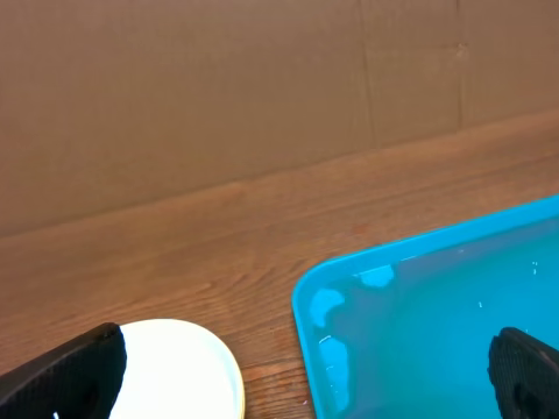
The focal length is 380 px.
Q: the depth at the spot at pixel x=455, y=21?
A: The camera is separated from the spot at pixel x=455, y=21 by 21.0 inches.
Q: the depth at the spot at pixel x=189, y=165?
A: The camera is separated from the spot at pixel x=189, y=165 by 24.3 inches.
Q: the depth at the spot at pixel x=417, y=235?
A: The camera is separated from the spot at pixel x=417, y=235 by 14.2 inches.
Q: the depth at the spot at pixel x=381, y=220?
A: The camera is separated from the spot at pixel x=381, y=220 by 16.8 inches.
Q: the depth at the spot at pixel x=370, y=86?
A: The camera is separated from the spot at pixel x=370, y=86 by 22.5 inches.
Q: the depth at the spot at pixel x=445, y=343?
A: The camera is separated from the spot at pixel x=445, y=343 by 10.4 inches.
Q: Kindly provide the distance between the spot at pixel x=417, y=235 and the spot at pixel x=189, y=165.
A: The 3D distance between the spot at pixel x=417, y=235 and the spot at pixel x=189, y=165 comes to 15.3 inches.
